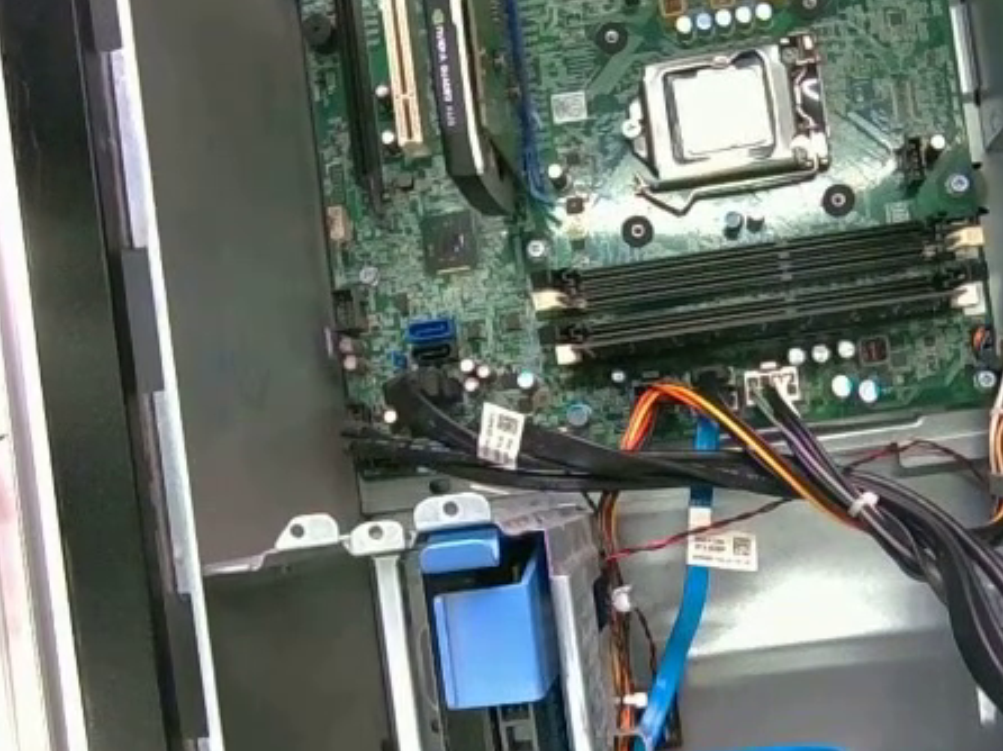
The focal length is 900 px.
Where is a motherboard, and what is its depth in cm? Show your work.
Position in the image: (633, 154)
Endpoints: (325, 191), (968, 137)
Apparent span = √((968 − 325)² + (191 − 137)²) = 645 px
Actual span ≈ 24.6 cm
Distance from the camera = focal length × actual span / apparent span = 900 × 24.6 / 645 = 34.3 cm
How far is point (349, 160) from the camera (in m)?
0.35
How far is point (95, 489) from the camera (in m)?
0.19
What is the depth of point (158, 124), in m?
0.23
